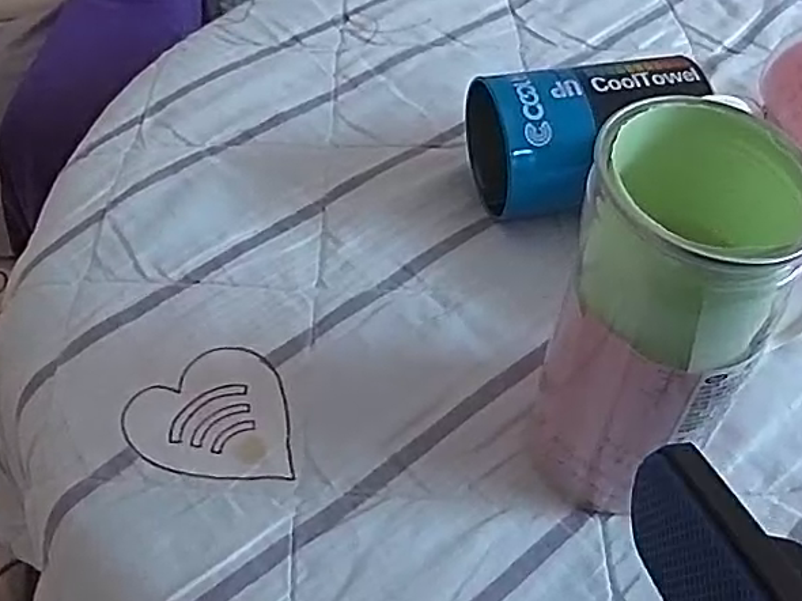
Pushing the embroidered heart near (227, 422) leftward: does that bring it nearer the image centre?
no

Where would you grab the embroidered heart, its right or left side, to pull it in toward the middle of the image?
right

